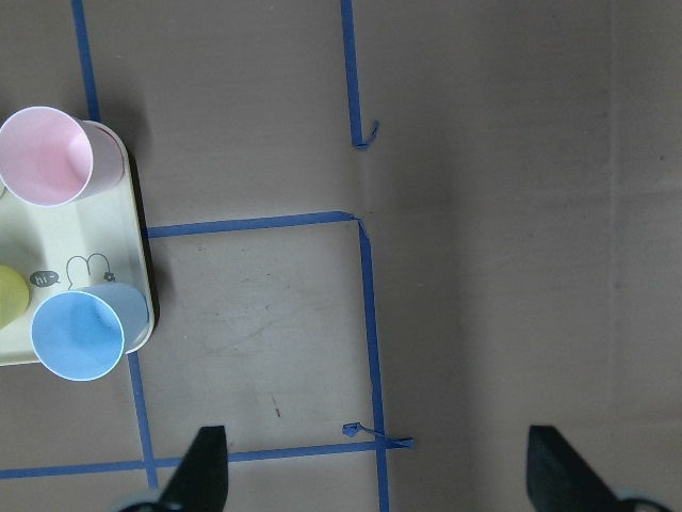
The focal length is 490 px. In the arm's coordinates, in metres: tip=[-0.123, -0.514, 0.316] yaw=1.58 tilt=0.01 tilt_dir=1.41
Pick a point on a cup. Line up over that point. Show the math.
Cup: pixel (83, 328)
Where the gripper would land: (354, 278)
Error right in the picture: about -0.254 m
Error up in the picture: about -0.038 m
Picture right, in the arm's axes = (cos(yaw), sin(yaw)) = (cos(1.58), sin(1.58)) = (-0.009, 1.000)
Picture up, in the arm's axes = (-sin(yaw), cos(yaw)) = (-1.000, -0.009)
Move = error right * picture right + error up * picture up = -0.254 * (-0.009, 1.000) + (-0.038) * (-1.000, -0.009) = (0.040, -0.254) m
New position = tip + move = (-0.123, -0.514) + (0.040, -0.254) = (-0.083, -0.768) m
Length of the move = sqrt(0.040^2 + (-0.254)^2) = 0.257 m
Already lined up (within 0.02 m)? 0.257 >= 0.02, so no
